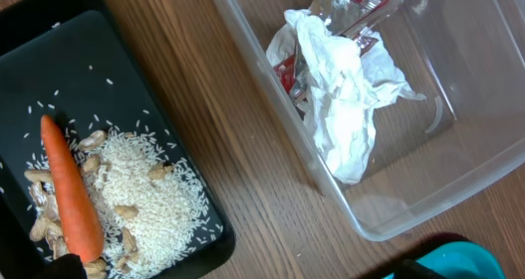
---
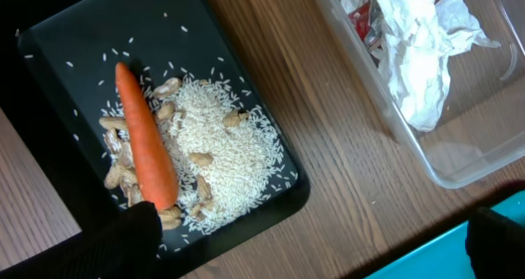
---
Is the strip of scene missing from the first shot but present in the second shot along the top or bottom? bottom
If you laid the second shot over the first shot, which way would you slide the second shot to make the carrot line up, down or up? down
